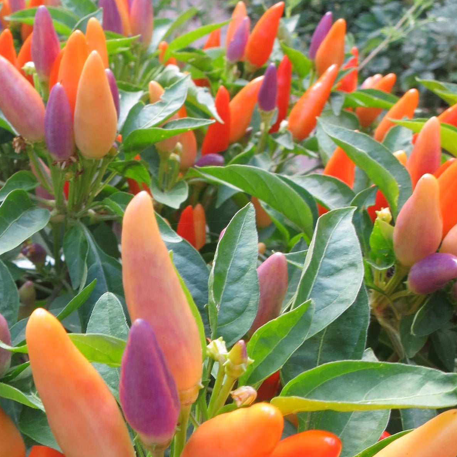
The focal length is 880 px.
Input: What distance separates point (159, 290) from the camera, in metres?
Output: 0.167 m
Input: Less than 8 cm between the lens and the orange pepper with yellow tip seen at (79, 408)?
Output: No
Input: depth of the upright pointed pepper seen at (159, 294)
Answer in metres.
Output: 0.167 m
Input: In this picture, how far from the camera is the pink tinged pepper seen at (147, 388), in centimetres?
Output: 16.3 cm
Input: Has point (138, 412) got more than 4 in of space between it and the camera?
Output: Yes
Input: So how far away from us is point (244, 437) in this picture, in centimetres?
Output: 16.0 cm
